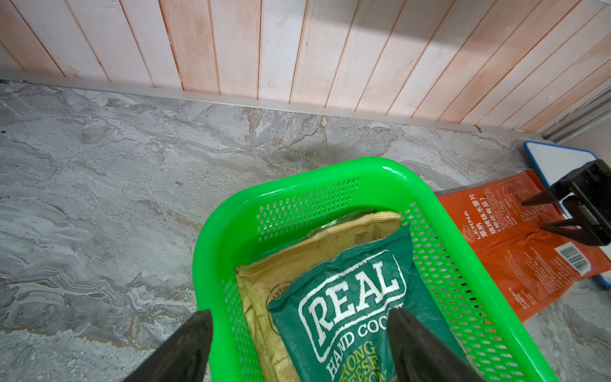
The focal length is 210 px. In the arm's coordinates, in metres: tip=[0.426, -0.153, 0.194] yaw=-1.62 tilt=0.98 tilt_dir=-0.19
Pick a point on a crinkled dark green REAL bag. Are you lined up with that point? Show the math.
Crinkled dark green REAL bag: at (329, 313)
Where the gripper would land if lowered vertically: (277, 318)
Offset right in the image ≈ 0.052 m
Offset up in the image ≈ 0.004 m
Image right, in the arm's axes = (cos(yaw), sin(yaw)) = (cos(-1.62), sin(-1.62)) = (-0.049, -0.999)
Image up, in the arm's axes = (-sin(yaw), cos(yaw)) = (0.999, -0.049)
Move = offset right · image right + offset up · image up = 0.052 · (-0.049, -0.999) + 0.004 · (0.999, -0.049) = (0.001, -0.052) m
New position = tip + move = (0.426, -0.153) + (0.001, -0.052) = (0.427, -0.205) m
Distance to move = √(0.001² + (-0.052)²) = 0.052 m
Lined up (within 0.02 m)? 0.052 ≥ 0.02, so no
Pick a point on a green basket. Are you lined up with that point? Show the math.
Green basket: at (264, 219)
Where the gripper would land if lowered vertically: (277, 318)
Offset right in the image ≈ -0.016 m
Offset up in the image ≈ 0.088 m
Image right, in the arm's axes = (cos(yaw), sin(yaw)) = (cos(-1.62), sin(-1.62)) = (-0.049, -0.999)
Image up, in the arm's axes = (-sin(yaw), cos(yaw)) = (0.999, -0.049)
Move = offset right · image right + offset up · image up = -0.016 · (-0.049, -0.999) + 0.088 · (0.999, -0.049) = (0.089, 0.012) m
New position = tip + move = (0.426, -0.153) + (0.089, 0.012) = (0.515, -0.141) m
Distance to move = √(0.089² + 0.012²) = 0.090 m
Lined up (within 0.02 m)? 0.090 ≥ 0.02, so no
